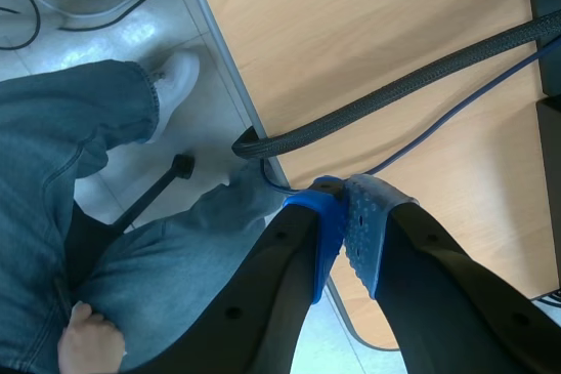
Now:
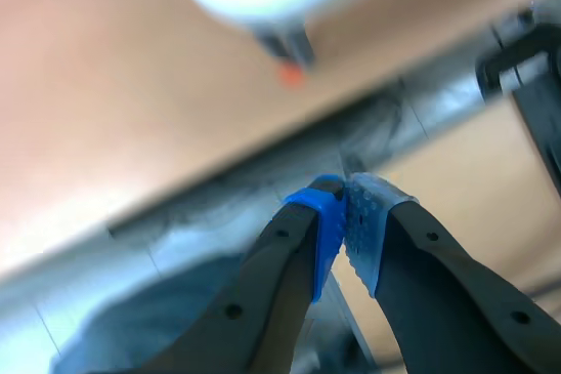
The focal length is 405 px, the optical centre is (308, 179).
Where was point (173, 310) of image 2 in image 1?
[44, 112]
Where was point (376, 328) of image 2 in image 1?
[270, 95]
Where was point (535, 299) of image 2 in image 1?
[462, 64]
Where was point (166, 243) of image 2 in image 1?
[40, 45]
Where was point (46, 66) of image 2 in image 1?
out of view
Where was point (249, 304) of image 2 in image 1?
on the gripper
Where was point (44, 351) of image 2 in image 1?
out of view
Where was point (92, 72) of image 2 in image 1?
out of view
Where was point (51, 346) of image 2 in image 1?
out of view
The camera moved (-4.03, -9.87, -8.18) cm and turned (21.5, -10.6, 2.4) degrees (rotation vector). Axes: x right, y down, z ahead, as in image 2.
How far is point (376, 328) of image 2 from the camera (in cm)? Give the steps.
Match in image 1: (270, 95)
Lens distortion: small
Corrected for the turn = (270, 95) rotated by (-21.5, 10.6, -2.4) degrees = (346, 249)
Shift in y = 249 - 328 = -79 px
Pixels from centre = 249 - 179 = 70 px
Depth = (focal length * move down - pixels from centre * move ahead) / shift = (405 * (-9.87) - 70 * (-8.18)) / (-79) = (-3997.35 - (-572.6)) / (-79) = -3424.75 / (-79) = 43.4 cm
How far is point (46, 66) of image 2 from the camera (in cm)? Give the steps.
Match in image 1: out of view, so can't triangulate
Estimated depth ~ 46.9 cm
